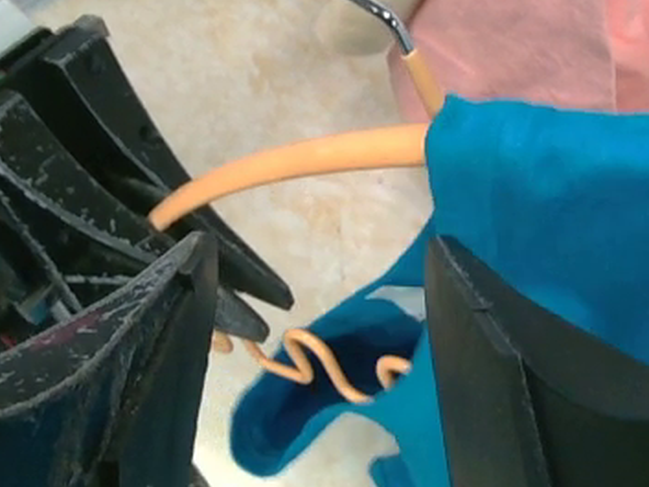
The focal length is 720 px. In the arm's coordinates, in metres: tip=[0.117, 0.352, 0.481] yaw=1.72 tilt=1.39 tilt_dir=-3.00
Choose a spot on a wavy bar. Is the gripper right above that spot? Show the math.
Wavy bar: pixel (320, 350)
Going straight down, the gripper lands at: (304, 469)
Offset right in the image ≈ 0.003 m
Offset up in the image ≈ 0.008 m
Image right, in the arm's axes = (cos(yaw), sin(yaw)) = (cos(1.72), sin(1.72)) = (-0.149, 0.989)
Image up, in the arm's axes = (-sin(yaw), cos(yaw)) = (-0.989, -0.149)
Move = offset right × image right + offset up × image up = 0.003 × (-0.149, 0.989) + 0.008 × (-0.989, -0.149) = (-0.008, 0.002) m
New position = tip + move = (0.117, 0.352) + (-0.008, 0.002) = (0.109, 0.354) m
Length of the move = √((-0.008)² + 0.002²) = 0.008 m
Lined up (within 0.02 m)? 0.008 < 0.02, so yes
